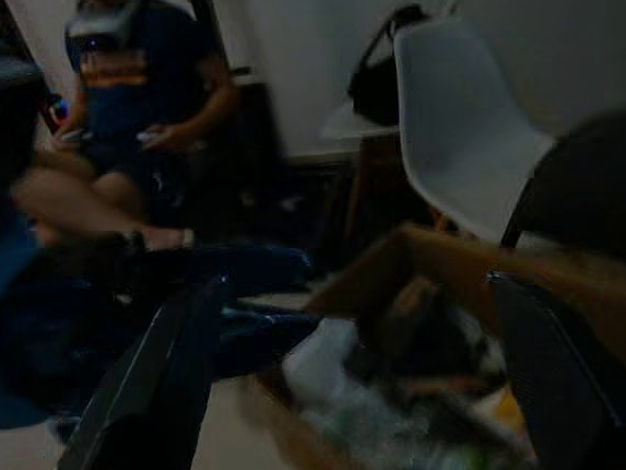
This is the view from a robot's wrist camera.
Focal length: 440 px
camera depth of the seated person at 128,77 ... 115 centimeters.
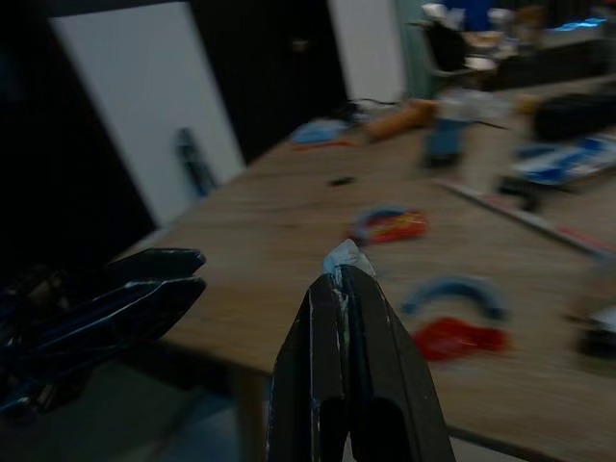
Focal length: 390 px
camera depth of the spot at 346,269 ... 11 centimeters.
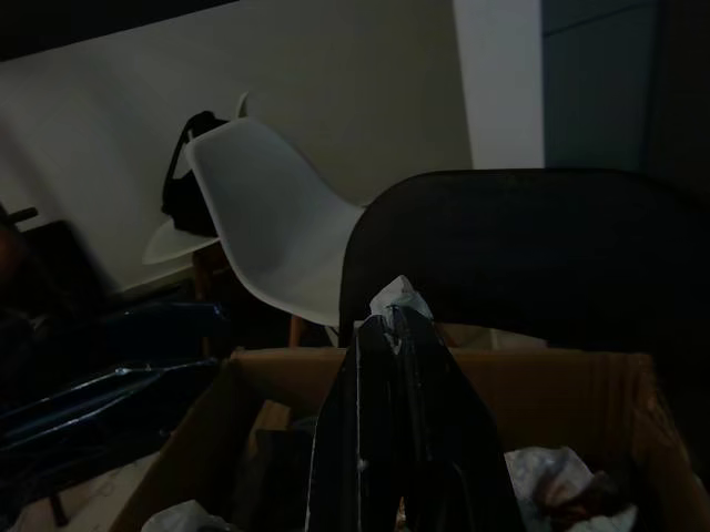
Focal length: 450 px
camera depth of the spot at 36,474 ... 13 centimeters.
